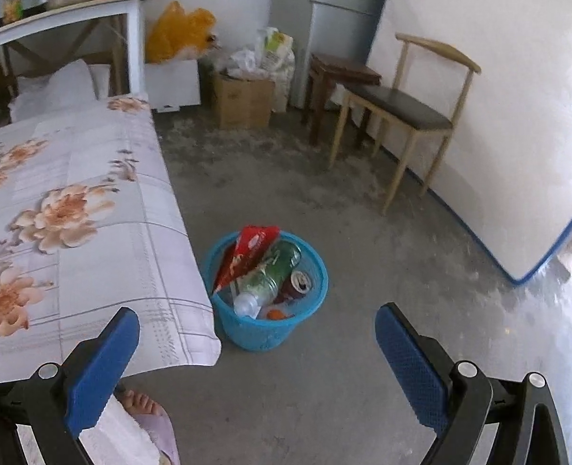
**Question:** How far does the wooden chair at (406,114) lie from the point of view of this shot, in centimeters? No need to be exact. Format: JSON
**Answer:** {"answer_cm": 93}

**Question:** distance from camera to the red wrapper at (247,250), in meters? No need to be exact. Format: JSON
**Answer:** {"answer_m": 0.60}

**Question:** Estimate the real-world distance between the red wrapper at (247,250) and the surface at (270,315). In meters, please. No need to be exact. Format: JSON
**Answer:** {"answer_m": 0.14}

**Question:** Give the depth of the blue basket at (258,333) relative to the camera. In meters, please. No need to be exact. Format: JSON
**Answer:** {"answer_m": 0.57}

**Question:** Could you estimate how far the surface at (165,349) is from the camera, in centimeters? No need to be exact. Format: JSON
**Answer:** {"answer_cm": 19}

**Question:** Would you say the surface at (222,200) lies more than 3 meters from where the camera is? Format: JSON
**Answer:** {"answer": false}

